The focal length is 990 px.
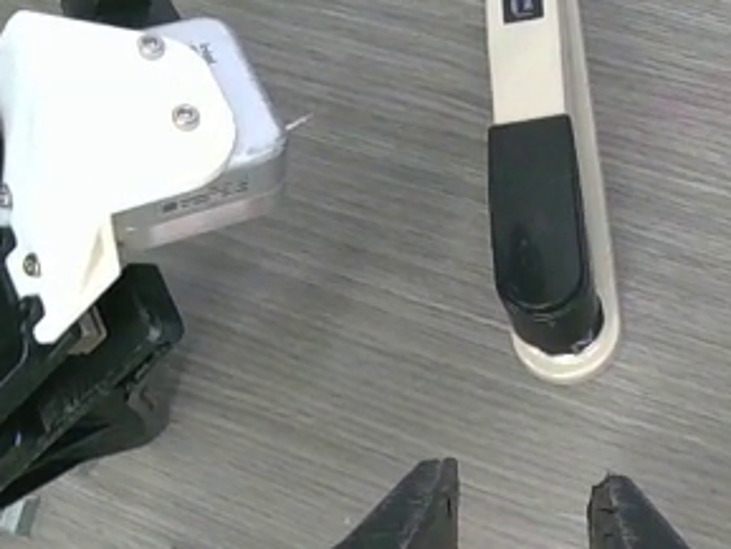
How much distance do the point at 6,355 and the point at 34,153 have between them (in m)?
0.05

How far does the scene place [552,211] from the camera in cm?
28.1

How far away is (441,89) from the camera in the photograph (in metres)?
0.37

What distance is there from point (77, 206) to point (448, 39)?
0.18 meters

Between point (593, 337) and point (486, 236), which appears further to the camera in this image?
point (486, 236)

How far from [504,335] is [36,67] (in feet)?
0.56

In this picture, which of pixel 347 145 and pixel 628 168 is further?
pixel 347 145

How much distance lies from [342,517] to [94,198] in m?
0.16

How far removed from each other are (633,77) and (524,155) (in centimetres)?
7.7

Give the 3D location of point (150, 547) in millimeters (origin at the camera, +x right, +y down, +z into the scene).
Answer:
(-75, 97, 358)

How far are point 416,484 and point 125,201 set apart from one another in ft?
0.37

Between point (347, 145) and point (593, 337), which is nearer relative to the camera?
point (593, 337)

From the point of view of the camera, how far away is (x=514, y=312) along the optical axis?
11.01 inches

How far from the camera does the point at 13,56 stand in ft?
0.76

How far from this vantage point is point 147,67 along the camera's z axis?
0.22 meters

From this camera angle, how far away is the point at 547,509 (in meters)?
0.31

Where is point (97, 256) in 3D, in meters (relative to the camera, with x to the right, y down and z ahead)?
(-0.057, -0.003, 0.229)

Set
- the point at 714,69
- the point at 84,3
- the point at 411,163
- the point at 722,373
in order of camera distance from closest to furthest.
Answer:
1. the point at 84,3
2. the point at 722,373
3. the point at 714,69
4. the point at 411,163

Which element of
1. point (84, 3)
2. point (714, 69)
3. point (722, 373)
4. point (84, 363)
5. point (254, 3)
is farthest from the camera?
point (254, 3)

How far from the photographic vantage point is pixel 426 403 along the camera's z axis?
0.34 m

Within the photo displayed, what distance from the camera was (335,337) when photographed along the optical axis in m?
0.35

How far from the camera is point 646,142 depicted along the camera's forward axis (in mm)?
335

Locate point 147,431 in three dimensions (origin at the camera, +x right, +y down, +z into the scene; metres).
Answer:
(-0.073, 0.054, 0.352)
